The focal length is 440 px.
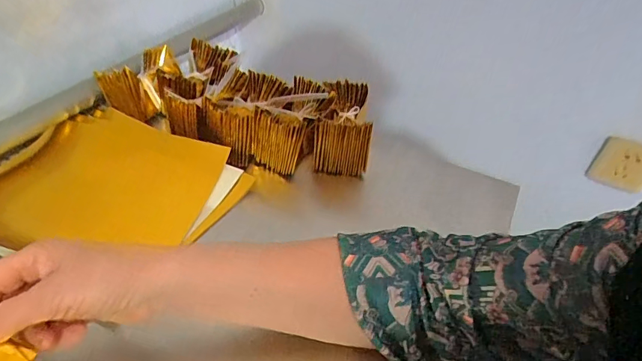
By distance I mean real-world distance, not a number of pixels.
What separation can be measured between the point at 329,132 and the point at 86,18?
0.374 meters

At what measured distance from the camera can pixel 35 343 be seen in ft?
0.978

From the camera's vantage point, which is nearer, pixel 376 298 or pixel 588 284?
pixel 588 284

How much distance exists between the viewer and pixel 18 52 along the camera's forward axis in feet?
1.745

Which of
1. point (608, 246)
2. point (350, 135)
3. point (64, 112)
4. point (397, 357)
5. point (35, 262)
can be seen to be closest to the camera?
point (608, 246)

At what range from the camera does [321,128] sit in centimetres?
50.5

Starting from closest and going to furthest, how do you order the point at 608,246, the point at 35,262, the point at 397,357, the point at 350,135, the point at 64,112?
1. the point at 608,246
2. the point at 35,262
3. the point at 397,357
4. the point at 350,135
5. the point at 64,112

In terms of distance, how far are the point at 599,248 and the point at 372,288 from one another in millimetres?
152

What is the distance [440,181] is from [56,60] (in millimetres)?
528

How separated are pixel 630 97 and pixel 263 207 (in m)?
0.702

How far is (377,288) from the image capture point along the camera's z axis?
13.27 inches

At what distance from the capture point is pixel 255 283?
13.03 inches

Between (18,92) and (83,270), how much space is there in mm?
373

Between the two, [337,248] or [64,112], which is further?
[64,112]

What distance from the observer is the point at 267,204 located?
1.824 feet

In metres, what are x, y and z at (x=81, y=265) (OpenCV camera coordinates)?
(-0.161, 0.057, 0.299)

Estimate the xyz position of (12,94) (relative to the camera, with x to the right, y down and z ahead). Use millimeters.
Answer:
(-378, -105, 546)

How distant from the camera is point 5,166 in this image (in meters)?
0.544

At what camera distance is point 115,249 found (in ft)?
1.024

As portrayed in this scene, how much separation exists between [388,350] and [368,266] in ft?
0.220

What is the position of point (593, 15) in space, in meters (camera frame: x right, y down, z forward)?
(0.401, -0.243, 0.654)

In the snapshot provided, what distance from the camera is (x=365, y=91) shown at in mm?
560
